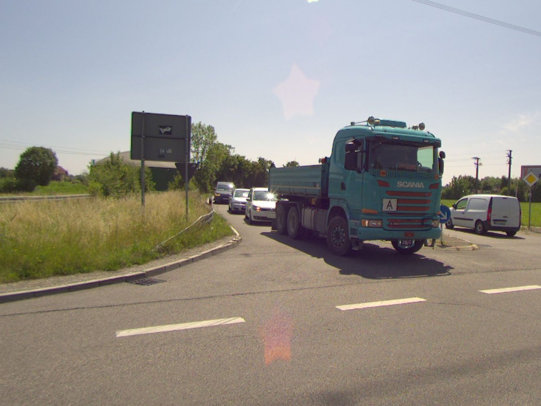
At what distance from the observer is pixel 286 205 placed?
15161mm

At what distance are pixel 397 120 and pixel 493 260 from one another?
4.28m

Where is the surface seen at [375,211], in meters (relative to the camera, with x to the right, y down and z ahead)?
(2.55, 0.20, 9.86)

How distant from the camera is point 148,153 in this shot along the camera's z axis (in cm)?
1496

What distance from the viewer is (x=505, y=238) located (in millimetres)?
15559

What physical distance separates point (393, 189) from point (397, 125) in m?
1.59

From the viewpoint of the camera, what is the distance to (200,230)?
41.0 feet

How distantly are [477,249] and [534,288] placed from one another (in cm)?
536

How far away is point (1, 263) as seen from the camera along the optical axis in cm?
770

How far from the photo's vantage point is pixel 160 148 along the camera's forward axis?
591 inches

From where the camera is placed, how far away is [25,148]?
71.0 metres

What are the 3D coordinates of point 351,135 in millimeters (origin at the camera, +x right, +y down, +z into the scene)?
(2057, -1633, 10394)

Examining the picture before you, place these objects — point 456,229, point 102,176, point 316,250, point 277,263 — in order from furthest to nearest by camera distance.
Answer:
point 102,176
point 456,229
point 316,250
point 277,263

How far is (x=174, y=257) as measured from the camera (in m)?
9.18

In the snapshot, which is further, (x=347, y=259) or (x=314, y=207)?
(x=314, y=207)

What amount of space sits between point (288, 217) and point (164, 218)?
4.28 m

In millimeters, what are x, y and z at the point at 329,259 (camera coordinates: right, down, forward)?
(1439, 1315, 9958)

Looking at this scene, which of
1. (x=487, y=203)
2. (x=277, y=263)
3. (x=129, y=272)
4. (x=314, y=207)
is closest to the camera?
(x=129, y=272)

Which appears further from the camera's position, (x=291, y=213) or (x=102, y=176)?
(x=102, y=176)

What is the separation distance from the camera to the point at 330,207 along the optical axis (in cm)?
1157

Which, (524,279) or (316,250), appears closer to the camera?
(524,279)

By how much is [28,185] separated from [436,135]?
73.1 meters

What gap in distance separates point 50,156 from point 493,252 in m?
75.9
